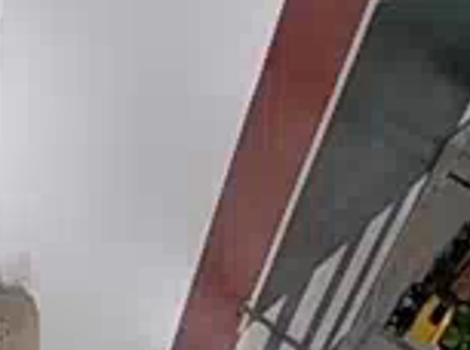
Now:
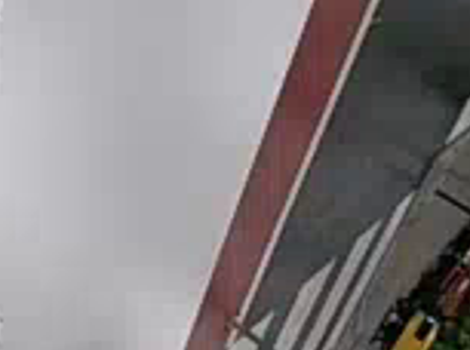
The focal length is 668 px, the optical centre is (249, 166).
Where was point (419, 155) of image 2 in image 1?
[431, 138]
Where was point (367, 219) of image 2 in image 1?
[379, 202]
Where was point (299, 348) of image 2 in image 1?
[312, 333]
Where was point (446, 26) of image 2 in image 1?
[457, 5]
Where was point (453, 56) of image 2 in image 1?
[464, 38]
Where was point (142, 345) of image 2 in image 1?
[132, 315]
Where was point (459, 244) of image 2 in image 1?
out of view
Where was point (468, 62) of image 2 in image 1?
out of view
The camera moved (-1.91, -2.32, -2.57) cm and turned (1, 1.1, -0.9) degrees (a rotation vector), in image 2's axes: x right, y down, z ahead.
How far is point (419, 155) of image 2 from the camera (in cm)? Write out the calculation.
In image 1: (431, 138)
Lens distortion: small
Without the rotation = (431, 138) rotated by (-1, -1.1, 0.9) degrees = (418, 153)
Shift in y = 153 - 155 = -2 px, too small to triangulate
Depth by eye ≈ 566.5 cm
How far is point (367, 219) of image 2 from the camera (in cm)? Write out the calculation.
In image 1: (379, 202)
Lens distortion: small
Without the rotation = (379, 202) rotated by (-1, -1.1, 0.9) degrees = (365, 215)
Shift in y = 215 - 219 = -4 px, too small to triangulate
Depth by eye ≈ 520.8 cm
